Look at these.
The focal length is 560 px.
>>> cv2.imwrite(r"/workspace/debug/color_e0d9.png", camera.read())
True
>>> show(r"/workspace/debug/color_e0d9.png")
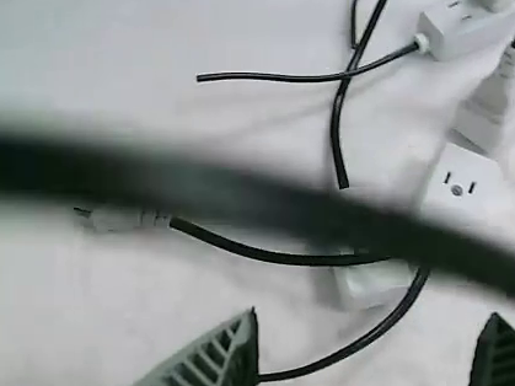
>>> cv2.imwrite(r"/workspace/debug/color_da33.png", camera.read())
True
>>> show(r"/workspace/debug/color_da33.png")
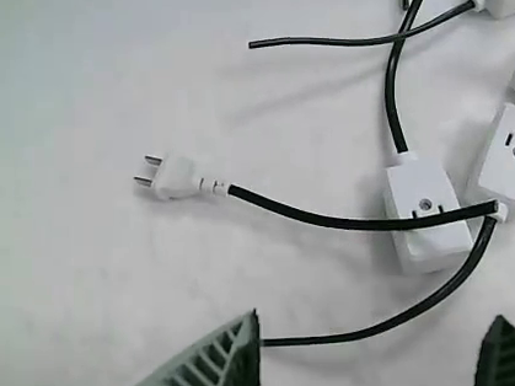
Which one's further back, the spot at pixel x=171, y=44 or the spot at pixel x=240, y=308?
the spot at pixel x=171, y=44
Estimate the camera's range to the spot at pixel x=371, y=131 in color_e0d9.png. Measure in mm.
259 millimeters
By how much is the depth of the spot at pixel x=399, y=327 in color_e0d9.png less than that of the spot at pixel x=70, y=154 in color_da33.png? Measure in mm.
41 millimeters
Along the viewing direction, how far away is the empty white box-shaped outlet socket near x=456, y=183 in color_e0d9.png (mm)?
245 millimeters
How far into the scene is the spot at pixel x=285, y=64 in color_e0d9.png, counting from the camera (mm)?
276 millimeters
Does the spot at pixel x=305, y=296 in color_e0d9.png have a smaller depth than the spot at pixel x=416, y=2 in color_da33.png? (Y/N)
Y
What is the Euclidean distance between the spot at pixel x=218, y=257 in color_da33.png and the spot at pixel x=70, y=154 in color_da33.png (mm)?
87 millimeters
